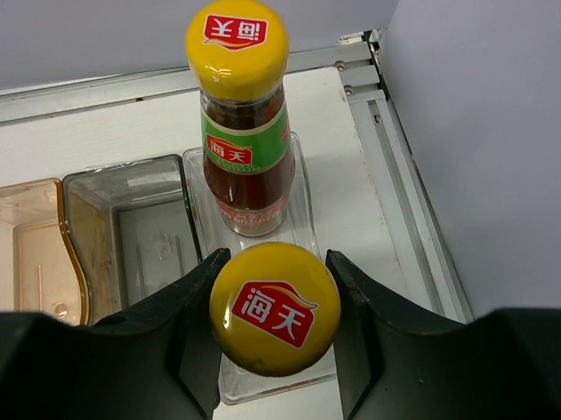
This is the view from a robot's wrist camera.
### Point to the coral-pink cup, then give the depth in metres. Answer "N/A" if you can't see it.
N/A

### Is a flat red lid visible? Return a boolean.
false

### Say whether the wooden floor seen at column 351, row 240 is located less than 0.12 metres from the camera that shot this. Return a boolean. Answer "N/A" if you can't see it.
N/A

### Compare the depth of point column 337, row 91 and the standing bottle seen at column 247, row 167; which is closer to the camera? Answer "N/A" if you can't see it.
The standing bottle seen at column 247, row 167 is nearer the lens.

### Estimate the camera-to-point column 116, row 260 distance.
About 0.270 metres from the camera.

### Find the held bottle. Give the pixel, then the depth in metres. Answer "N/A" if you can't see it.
column 273, row 319, 0.085 metres

